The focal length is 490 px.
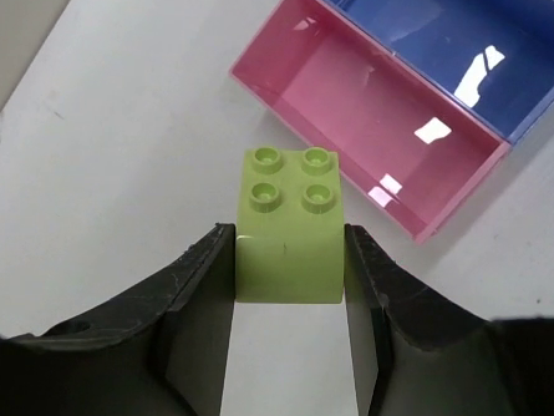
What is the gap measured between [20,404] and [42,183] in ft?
1.608

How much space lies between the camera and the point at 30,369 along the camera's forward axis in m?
0.047

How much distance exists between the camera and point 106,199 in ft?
1.497

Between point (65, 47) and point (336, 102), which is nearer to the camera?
point (336, 102)

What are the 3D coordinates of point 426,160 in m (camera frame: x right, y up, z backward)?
(0.105, 0.034, -0.333)

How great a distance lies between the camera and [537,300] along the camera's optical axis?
30.9 cm

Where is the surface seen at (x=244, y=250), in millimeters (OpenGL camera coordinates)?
(-9, -12, -139)

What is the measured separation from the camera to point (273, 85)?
1.198 feet

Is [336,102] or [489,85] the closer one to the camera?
[489,85]

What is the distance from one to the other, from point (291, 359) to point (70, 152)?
0.284 meters

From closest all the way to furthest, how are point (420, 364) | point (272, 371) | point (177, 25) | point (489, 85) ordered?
point (420, 364), point (489, 85), point (272, 371), point (177, 25)

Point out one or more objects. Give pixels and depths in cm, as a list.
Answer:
- pink bin [367,107]: 35.0 cm

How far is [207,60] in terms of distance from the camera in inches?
16.16

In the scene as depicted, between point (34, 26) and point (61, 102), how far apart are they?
0.078 meters

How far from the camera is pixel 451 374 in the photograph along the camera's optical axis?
46mm

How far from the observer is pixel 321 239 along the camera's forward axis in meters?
0.138

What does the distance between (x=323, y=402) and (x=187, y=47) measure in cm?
30.9

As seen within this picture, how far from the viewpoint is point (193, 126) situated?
16.40 inches
